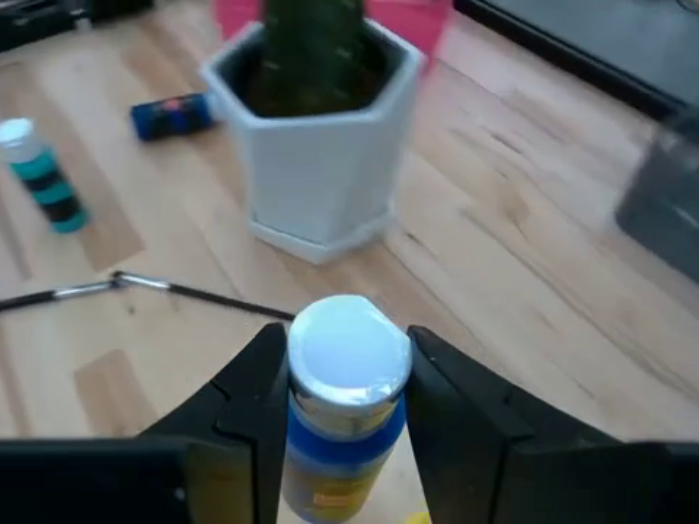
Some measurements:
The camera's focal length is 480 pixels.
**For a two-finger grasp, how wide is the paint bottle seen at [28, 153], in centimeters? Answer in JSON.**
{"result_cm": 3.0}

**Camera distance of the paint bottle seen at [28, 153], in centimeters? Answer in JSON.**
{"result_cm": 35.3}

**So how long's the paint bottle seen at [28, 153], in centimeters? Answer in JSON.**
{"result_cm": 10.2}

